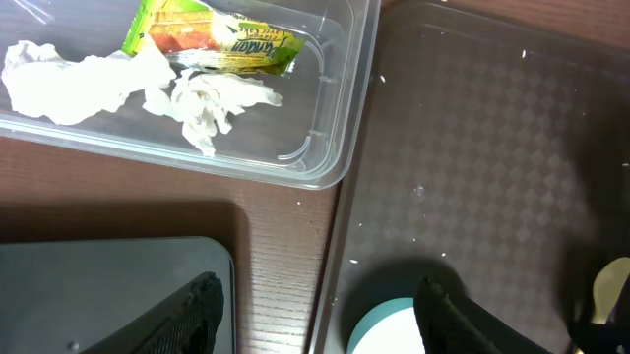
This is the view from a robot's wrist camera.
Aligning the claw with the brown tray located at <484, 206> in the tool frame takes 15.1 cm to the right and 7.7 cm down.
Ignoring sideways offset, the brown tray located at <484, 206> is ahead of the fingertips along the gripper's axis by 17.6 cm.
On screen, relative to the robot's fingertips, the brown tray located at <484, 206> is higher.
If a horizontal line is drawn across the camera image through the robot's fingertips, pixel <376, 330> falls below it.
